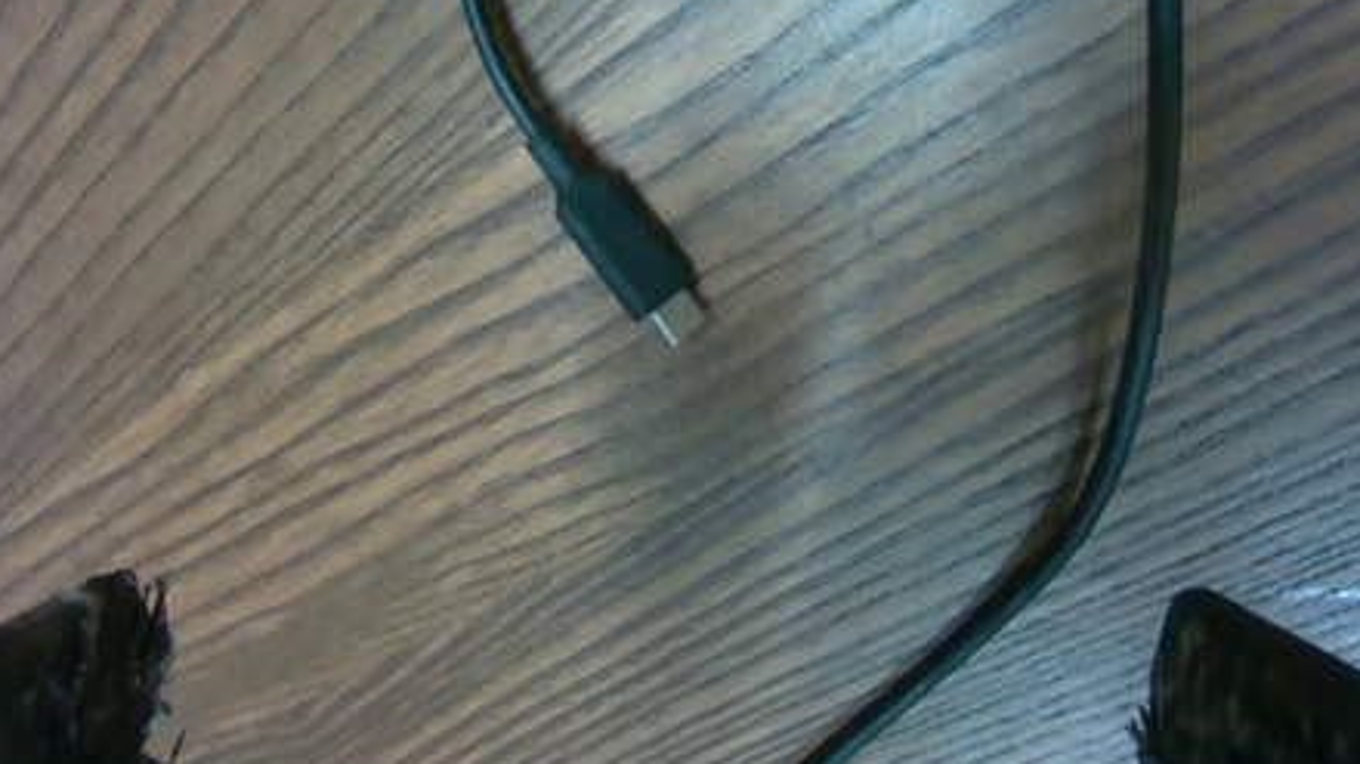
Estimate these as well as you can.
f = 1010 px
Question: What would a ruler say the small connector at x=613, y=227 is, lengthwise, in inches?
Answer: Probably 1.3 inches.

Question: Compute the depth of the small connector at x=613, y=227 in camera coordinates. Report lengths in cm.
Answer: About 16.6 centimetres.

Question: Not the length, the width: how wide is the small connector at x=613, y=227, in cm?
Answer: I'd say 1.3 centimetres.

